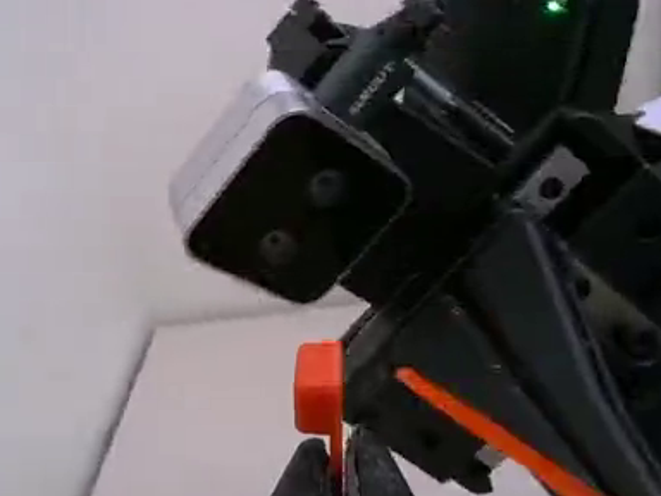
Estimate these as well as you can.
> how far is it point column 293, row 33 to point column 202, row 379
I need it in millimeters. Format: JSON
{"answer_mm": 801}
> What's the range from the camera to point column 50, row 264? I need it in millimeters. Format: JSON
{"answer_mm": 757}
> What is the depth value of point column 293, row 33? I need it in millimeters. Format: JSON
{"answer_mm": 165}
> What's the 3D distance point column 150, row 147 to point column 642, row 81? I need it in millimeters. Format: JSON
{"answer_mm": 683}
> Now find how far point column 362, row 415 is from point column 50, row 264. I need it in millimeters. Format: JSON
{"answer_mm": 667}
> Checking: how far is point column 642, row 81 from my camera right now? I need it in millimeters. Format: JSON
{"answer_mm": 901}
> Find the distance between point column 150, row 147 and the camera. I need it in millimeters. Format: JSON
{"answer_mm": 933}
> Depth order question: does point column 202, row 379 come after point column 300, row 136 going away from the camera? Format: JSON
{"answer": true}
